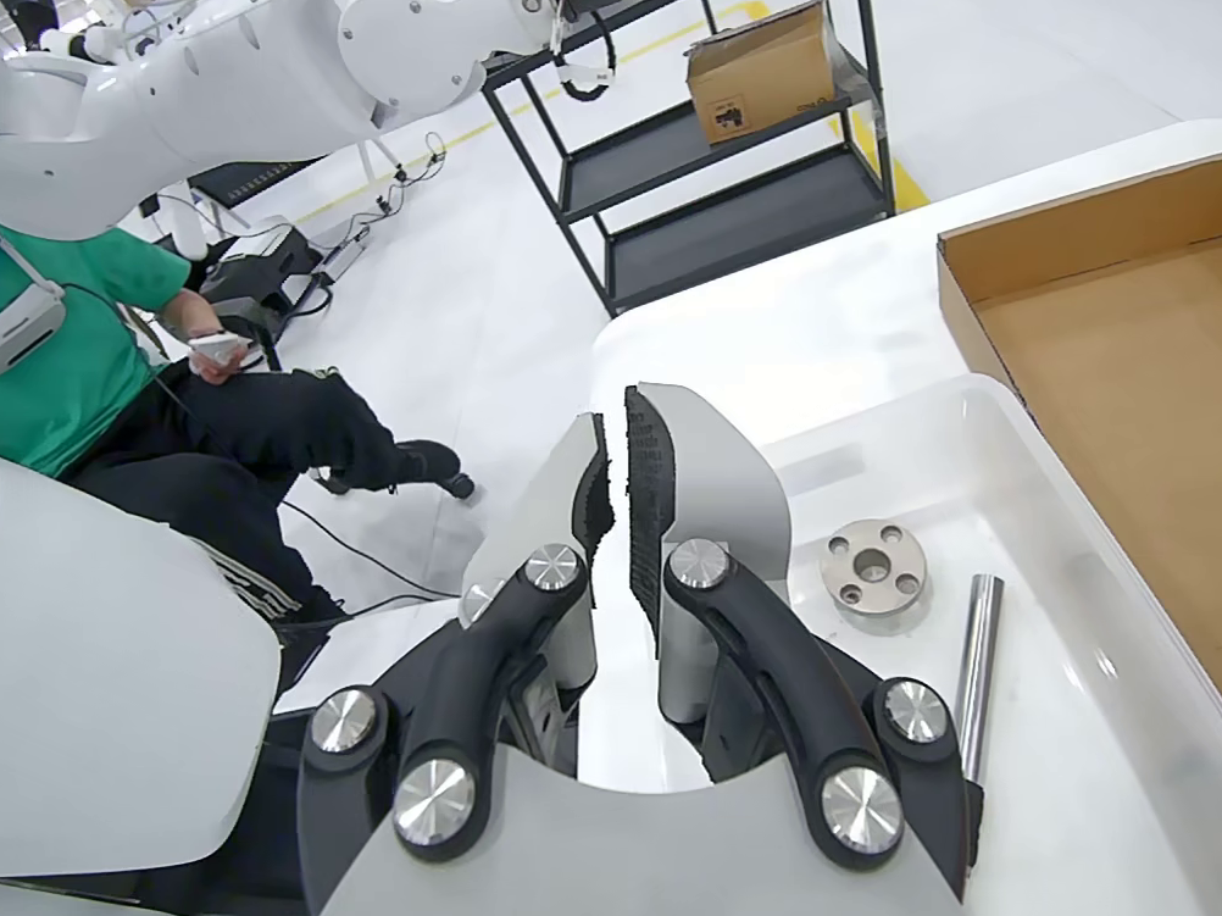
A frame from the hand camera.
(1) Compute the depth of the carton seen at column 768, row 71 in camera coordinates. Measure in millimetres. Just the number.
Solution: 1149
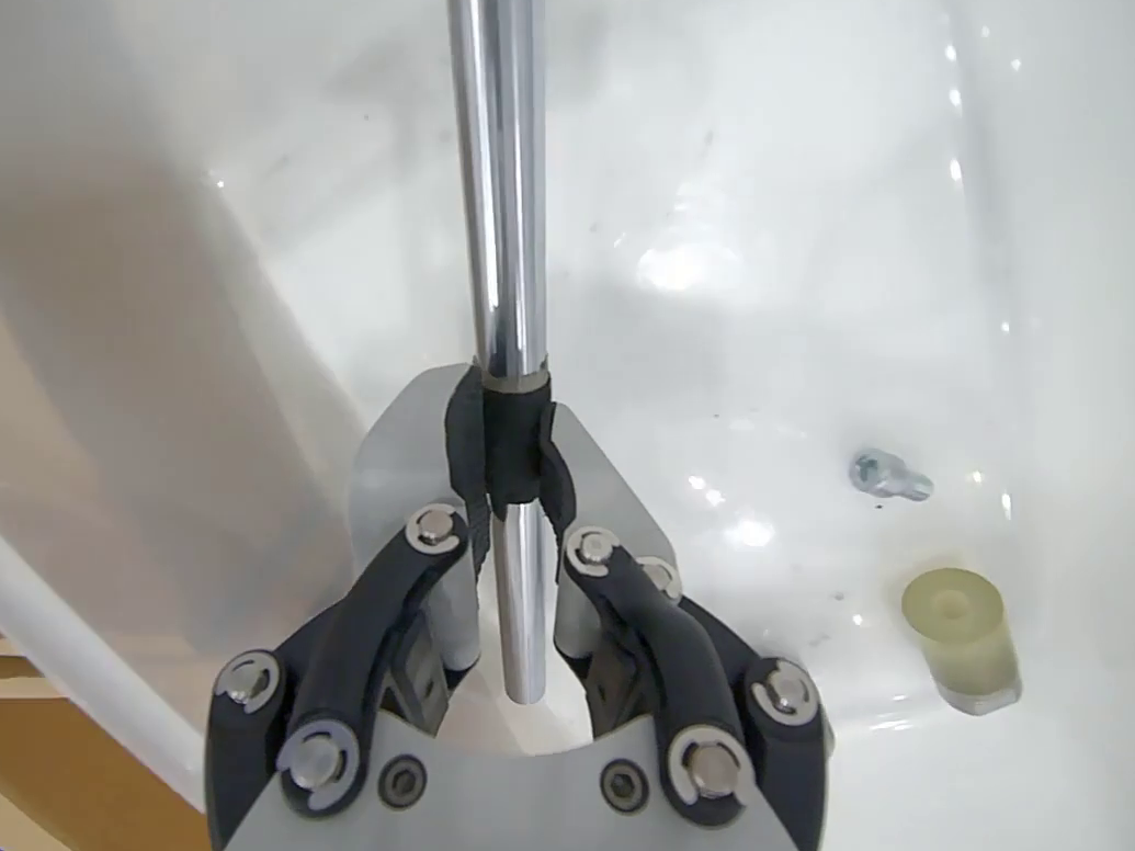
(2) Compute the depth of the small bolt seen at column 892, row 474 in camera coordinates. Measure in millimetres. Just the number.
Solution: 144
